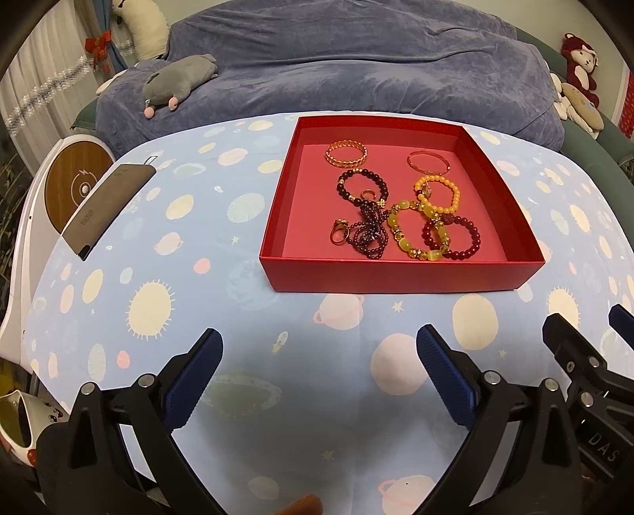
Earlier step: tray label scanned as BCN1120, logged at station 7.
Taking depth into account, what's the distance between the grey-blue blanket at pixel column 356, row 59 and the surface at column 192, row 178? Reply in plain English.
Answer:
Straight line: 103.4 centimetres.
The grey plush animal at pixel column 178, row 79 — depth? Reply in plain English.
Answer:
It's 69.4 centimetres away.
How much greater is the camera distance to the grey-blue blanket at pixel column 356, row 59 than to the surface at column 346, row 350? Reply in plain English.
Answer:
By about 67.7 centimetres.
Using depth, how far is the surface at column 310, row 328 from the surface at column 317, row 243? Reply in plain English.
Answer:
Looks like 8.1 centimetres.
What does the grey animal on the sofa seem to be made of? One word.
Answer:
Plush
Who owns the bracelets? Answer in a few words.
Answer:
Can't tell from the photo.
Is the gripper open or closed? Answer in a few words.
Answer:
It is open.
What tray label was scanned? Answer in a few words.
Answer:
BCN1120
